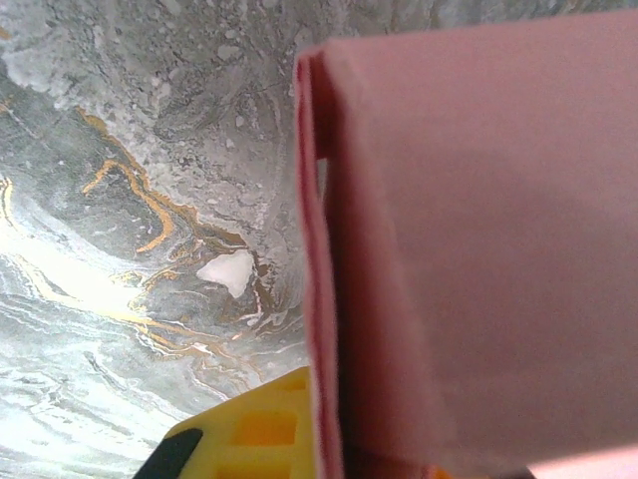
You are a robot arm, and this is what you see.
The depth at point 181,36 is 3.6 inches.
Measured from the camera, point 37,369 is 4.9 inches away.
The z-distance from the camera to point 4,273 is 4.1 inches.
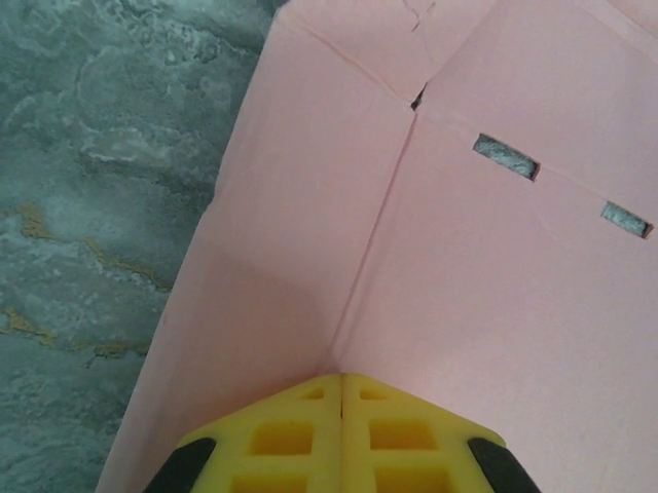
The depth at point 469,393 is 4.2 inches.
Measured from the camera, point 59,236 is 3.0 inches away.
The z-distance from the camera to point 544,144 is 4.1 inches.
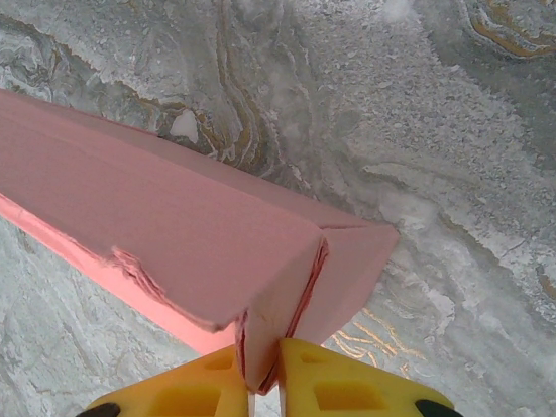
The depth at point 163,191 is 3.9 inches.
Measured from the camera, point 11,326 is 11.7 inches away.
The z-distance from the camera to point 417,354 is 6.9 inches.
